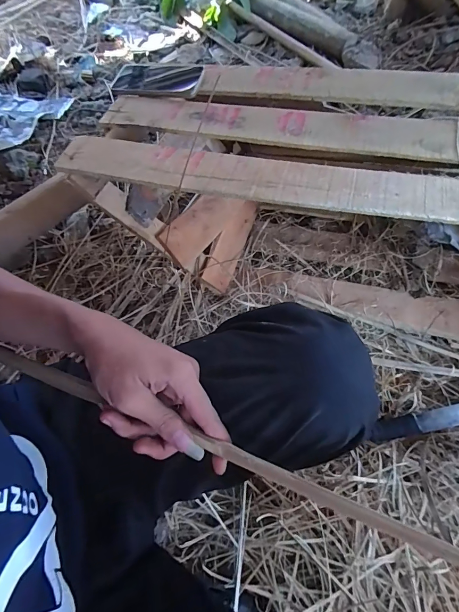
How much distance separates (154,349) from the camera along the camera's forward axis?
0.989 ft

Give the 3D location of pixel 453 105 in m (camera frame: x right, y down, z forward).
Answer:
(0.337, -0.301, 0.486)

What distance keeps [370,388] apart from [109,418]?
0.210 m

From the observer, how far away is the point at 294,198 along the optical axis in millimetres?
450

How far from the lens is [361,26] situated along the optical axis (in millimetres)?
1094

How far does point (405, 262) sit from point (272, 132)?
37.9 centimetres

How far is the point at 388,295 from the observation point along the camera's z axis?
26.82 inches

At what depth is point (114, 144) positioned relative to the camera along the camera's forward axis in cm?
54.6

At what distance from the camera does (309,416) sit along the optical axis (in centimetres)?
26.4

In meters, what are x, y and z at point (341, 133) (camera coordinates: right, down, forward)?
(0.168, -0.260, 0.499)

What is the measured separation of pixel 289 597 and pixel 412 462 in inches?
10.56

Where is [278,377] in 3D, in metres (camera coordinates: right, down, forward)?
(0.039, 0.054, 0.275)

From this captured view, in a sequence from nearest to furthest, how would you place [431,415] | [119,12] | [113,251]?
[431,415], [113,251], [119,12]

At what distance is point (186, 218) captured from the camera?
659 millimetres

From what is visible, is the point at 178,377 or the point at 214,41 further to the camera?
the point at 214,41

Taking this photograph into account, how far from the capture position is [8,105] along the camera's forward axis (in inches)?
42.18

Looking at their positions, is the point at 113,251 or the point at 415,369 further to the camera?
the point at 113,251

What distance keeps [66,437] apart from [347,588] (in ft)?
1.387

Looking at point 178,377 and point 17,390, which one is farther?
point 17,390

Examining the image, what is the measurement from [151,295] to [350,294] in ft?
1.371

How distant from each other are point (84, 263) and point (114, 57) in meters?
0.831

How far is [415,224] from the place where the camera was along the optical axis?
71.6 centimetres

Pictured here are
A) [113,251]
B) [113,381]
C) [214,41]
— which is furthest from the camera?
[214,41]
